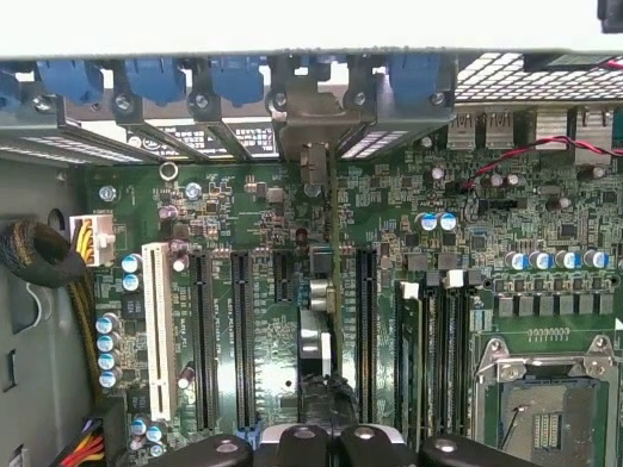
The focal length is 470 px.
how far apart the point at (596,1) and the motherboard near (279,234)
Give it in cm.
About 16.8 cm, straight-line.
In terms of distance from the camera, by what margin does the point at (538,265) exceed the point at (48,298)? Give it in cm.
Estimated 3.7 cm.
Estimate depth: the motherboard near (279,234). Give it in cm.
Its depth is about 23.3 cm.
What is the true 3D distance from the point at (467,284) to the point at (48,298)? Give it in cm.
Roughly 18.7 cm.
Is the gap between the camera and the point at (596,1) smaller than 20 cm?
Yes.
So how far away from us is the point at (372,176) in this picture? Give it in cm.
About 23.4 cm.
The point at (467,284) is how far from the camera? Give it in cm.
The depth is 22.3 cm.
